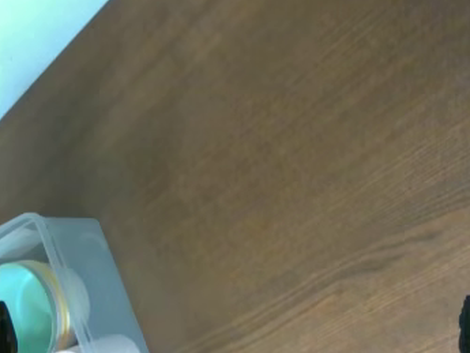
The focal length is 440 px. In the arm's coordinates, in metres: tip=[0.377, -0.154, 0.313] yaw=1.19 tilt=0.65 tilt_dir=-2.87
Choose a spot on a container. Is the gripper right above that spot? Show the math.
Container: pixel (61, 241)
Going straight down, the gripper lands at: (385, 228)
Gap right in the picture ≈ -0.305 m
Gap up in the picture ≈ -0.019 m
Picture right, in the arm's axes = (cos(yaw), sin(yaw)) = (cos(1.19), sin(1.19)) = (0.372, 0.928)
Picture up, in the arm's axes = (-sin(yaw), cos(yaw)) = (-0.928, 0.372)
Move = gap right × picture right + gap up × picture up = -0.305 × (0.372, 0.928) + (-0.019) × (-0.928, 0.372) = (-0.096, -0.290) m
New position = tip + move = (0.377, -0.154) + (-0.096, -0.290) = (0.281, -0.444) m
Length of the move = √((-0.096)² + (-0.290)²) = 0.305 m
Lined up (within 0.02 m)? 0.305 ≥ 0.02, so no
